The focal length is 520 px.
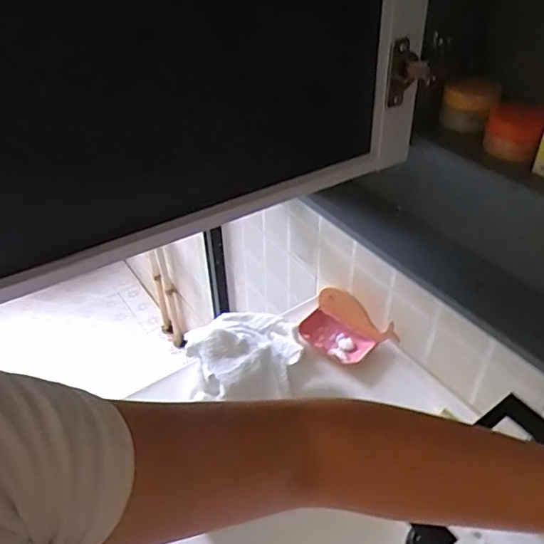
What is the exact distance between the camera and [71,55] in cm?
20.6

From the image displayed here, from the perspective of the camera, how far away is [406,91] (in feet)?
1.591

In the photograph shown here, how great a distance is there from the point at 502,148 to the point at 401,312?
36.9cm

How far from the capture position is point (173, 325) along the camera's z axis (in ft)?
6.784

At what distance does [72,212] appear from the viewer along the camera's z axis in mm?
482

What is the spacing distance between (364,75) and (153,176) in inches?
8.02

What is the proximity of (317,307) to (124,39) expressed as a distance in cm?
74.4

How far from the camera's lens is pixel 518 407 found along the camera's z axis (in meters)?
0.593

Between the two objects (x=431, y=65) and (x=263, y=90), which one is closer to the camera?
(x=263, y=90)

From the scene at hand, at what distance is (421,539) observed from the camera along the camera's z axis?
514 mm

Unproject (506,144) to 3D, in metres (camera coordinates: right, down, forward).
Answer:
(0.218, -0.118, 0.482)

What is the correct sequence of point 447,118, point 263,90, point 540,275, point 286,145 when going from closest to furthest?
point 263,90 < point 286,145 < point 447,118 < point 540,275

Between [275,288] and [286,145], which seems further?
[275,288]

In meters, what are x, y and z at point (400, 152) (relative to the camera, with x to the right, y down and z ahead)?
(0.131, -0.123, 0.532)

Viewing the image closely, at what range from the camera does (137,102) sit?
0.298 m

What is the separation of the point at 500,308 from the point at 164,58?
0.575 metres

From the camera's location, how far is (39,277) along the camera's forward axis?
41.9cm

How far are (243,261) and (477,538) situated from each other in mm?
759

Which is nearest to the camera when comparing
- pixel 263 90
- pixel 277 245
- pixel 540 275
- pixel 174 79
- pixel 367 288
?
pixel 174 79

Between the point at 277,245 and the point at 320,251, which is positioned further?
the point at 277,245

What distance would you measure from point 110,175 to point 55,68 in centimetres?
20.2

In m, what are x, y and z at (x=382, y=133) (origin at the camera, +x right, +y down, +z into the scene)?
(0.107, -0.135, 0.507)

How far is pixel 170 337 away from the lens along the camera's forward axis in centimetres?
220.1
